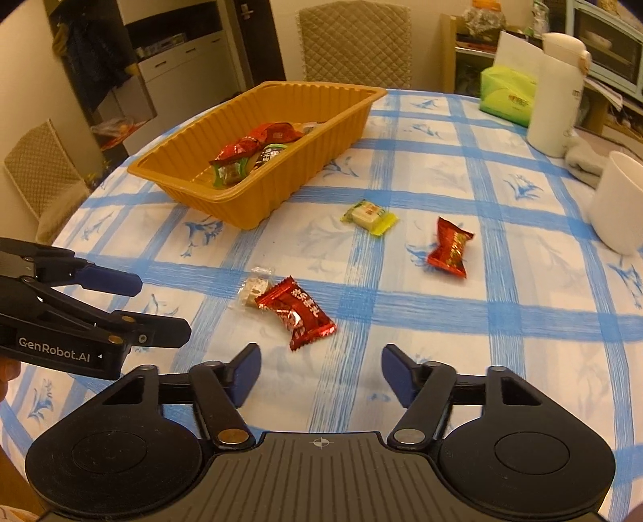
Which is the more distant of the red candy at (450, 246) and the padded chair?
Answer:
the padded chair
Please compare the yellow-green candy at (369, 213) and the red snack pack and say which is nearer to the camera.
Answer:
the red snack pack
